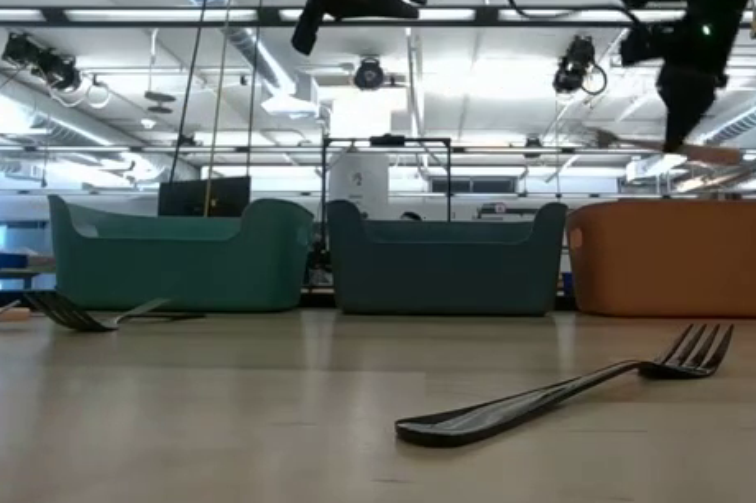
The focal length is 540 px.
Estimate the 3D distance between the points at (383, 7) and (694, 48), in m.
0.322
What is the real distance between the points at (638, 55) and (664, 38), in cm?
3.0
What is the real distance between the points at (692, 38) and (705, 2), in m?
0.035
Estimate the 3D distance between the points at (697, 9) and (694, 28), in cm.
1.9
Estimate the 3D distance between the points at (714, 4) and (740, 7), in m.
0.027
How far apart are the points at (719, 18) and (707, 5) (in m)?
0.017
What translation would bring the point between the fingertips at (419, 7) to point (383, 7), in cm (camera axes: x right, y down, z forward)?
-3.3, 0.6, -1.4
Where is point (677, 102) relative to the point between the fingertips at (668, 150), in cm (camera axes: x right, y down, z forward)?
-0.6, -4.7, -3.6
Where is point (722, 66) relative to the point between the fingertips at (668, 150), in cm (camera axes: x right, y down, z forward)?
2.4, -7.6, -7.0
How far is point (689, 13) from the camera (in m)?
0.551
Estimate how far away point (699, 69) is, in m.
0.503
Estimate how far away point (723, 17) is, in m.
0.536
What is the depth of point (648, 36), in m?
0.558
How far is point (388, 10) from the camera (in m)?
0.498
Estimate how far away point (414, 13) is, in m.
0.513
